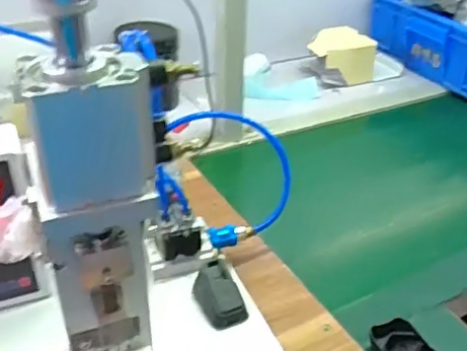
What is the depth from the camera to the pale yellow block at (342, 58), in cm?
124.3
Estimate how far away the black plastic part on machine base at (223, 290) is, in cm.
59.4
